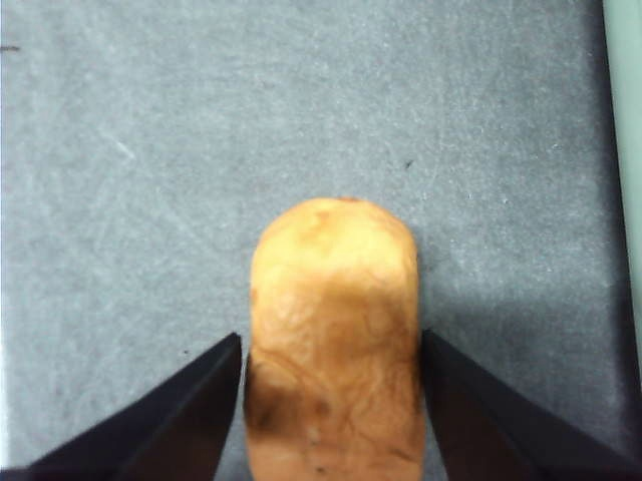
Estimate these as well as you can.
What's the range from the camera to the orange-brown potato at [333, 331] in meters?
In camera coordinates, the orange-brown potato at [333, 331] has a depth of 0.109 m.
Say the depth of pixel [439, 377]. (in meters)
The distance between the lens and pixel [439, 377] is 0.102 m.
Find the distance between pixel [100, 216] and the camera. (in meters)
The distance between the lens and pixel [100, 216] is 0.150 m.
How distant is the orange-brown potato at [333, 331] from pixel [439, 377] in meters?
Between pixel [439, 377] and the orange-brown potato at [333, 331], the distance is 0.026 m.
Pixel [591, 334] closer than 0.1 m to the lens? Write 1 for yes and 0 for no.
0
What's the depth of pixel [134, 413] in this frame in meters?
The z-distance from the camera to pixel [134, 413] is 0.082 m.
